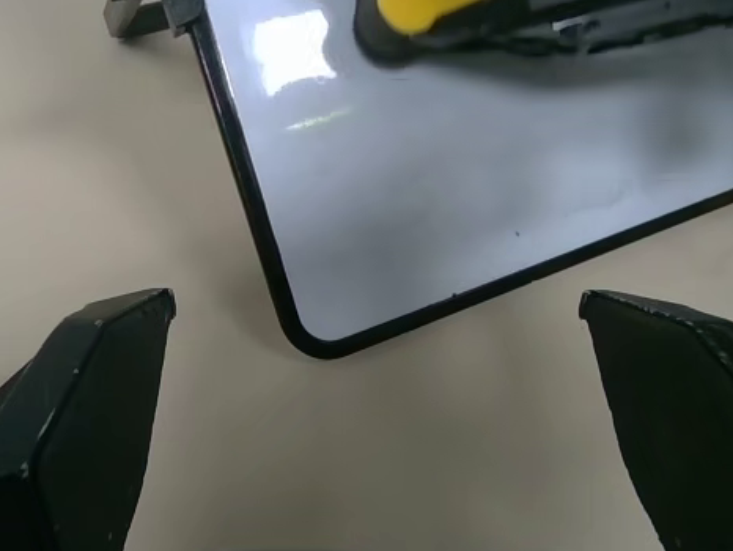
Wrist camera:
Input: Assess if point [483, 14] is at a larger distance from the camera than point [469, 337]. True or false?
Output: false
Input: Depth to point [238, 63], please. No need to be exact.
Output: 146 millimeters
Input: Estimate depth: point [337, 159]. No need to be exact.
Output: 155 millimeters
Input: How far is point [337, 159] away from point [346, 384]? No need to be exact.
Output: 58 millimeters
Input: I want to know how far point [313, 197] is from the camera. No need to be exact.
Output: 154 millimeters
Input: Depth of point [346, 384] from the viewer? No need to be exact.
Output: 164 millimeters
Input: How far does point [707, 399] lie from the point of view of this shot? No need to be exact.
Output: 76 millimeters
